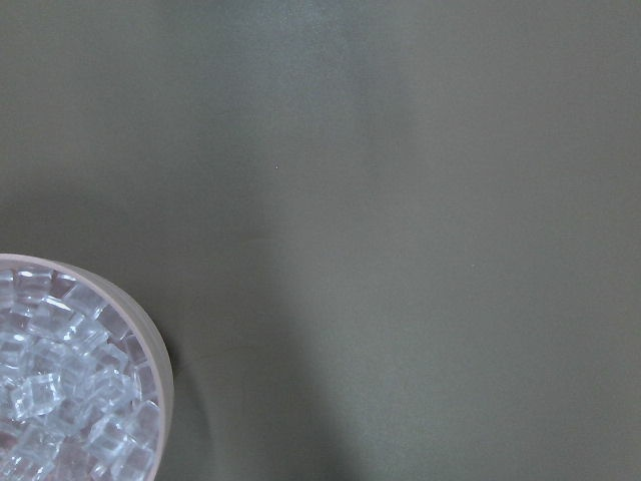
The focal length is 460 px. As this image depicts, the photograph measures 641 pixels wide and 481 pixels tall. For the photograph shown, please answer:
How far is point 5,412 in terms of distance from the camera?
12.86 inches

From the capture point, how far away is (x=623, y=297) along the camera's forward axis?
14.46 inches

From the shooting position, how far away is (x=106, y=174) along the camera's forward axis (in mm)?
374

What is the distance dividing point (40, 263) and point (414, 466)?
31.5cm

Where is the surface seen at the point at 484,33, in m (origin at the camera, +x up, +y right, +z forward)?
(0.161, 0.127, 0.363)

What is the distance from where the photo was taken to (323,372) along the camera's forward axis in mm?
376

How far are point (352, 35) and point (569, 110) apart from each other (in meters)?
0.18

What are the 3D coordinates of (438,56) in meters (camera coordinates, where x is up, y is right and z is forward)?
(0.143, 0.092, 0.364)

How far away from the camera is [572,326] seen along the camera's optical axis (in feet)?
1.21

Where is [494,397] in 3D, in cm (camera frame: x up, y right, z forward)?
(-12.8, 13.9, 37.3)

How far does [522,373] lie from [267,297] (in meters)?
0.21

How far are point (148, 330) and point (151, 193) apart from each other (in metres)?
0.12

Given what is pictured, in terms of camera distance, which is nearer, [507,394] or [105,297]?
[105,297]

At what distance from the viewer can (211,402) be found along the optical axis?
1.244ft

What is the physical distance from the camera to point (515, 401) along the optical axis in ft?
1.22

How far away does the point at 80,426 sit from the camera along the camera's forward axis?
322 mm

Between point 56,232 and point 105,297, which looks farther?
point 56,232

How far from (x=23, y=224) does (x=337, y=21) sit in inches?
11.88

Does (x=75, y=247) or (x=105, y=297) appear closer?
(x=105, y=297)

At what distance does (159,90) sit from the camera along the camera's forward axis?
0.37 meters

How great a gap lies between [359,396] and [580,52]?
323 mm
